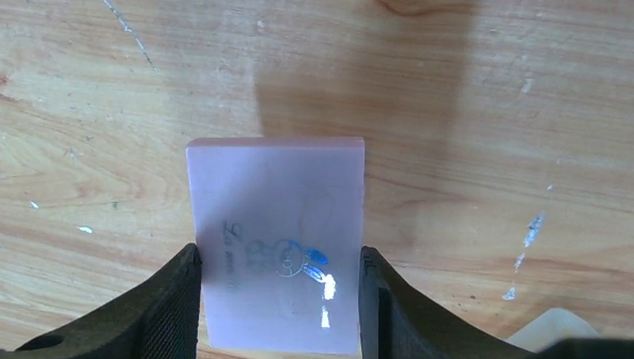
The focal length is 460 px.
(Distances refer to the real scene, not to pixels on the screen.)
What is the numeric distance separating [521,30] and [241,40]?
0.280 ft

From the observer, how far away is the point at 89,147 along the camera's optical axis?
186 millimetres

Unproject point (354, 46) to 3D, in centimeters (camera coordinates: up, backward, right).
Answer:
(4.2, -14.6, 1.2)

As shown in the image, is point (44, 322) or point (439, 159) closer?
point (439, 159)

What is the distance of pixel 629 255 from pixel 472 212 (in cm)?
5.8

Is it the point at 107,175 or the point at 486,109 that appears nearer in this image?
the point at 486,109

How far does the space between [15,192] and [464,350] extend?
0.214m

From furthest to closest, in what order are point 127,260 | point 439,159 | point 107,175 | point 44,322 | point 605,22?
point 44,322
point 127,260
point 107,175
point 439,159
point 605,22

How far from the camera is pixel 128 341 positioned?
0.075 m

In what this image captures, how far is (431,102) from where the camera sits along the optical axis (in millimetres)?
151

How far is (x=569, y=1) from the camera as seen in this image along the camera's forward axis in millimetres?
129

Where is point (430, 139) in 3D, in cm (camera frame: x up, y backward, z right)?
(1.3, -15.7, 3.8)

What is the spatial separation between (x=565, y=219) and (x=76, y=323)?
0.155 meters

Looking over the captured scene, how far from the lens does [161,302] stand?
94 millimetres

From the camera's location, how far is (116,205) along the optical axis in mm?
199

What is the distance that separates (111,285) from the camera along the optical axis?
8.98 inches

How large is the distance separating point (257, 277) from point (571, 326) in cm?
12.7

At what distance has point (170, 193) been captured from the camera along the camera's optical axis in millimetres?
190

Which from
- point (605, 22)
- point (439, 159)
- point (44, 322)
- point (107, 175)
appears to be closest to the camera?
point (605, 22)

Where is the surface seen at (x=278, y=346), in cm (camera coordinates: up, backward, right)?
(-5.5, -14.9, -1.3)

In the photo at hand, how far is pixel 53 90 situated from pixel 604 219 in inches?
8.15

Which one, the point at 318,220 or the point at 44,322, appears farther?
the point at 44,322

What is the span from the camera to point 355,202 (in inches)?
5.10
